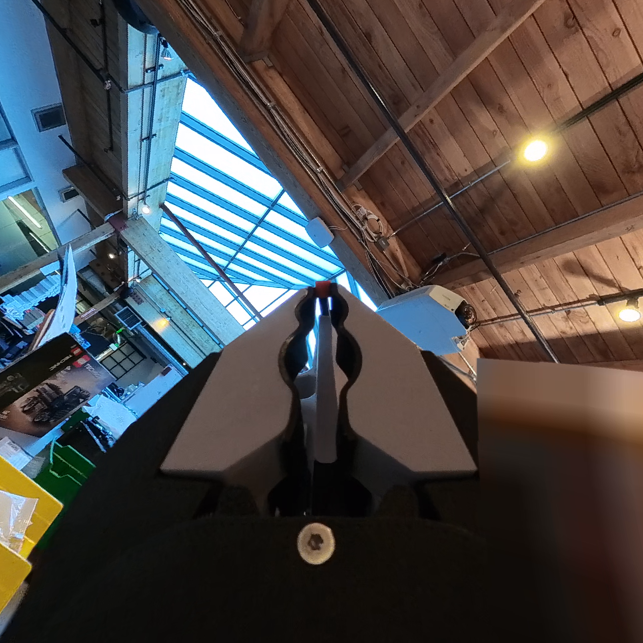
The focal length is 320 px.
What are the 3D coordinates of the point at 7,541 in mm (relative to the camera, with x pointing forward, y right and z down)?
(390, -371, 261)

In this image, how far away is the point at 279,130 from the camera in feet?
8.58

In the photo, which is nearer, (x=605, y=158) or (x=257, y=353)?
(x=257, y=353)

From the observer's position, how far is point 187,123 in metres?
4.92

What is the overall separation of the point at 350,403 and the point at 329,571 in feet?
0.12

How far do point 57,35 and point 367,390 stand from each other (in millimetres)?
6227

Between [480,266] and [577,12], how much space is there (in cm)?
146.9

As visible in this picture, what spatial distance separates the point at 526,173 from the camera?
2128 millimetres

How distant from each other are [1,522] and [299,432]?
1.784 feet

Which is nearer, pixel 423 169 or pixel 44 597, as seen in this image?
pixel 44 597

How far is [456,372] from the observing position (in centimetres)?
305.7

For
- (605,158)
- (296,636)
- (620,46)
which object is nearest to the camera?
(296,636)

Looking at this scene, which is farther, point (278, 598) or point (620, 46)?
point (620, 46)

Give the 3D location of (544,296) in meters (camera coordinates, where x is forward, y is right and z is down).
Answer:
(2.595, 1.824, -0.205)

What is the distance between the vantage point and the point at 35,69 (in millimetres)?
4191

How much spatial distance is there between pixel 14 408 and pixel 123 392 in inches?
162.61

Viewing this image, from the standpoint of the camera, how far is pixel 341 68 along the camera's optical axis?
2.40 meters

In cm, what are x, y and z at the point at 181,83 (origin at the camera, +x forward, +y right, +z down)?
(417.0, -180.4, -307.6)

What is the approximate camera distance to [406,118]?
81.80 inches

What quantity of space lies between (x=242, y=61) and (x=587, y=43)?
2.27 meters

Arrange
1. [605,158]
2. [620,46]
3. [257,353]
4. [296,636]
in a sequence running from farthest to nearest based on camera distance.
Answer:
[605,158], [620,46], [257,353], [296,636]

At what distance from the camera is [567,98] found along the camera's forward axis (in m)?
1.77

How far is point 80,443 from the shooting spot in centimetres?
99.9
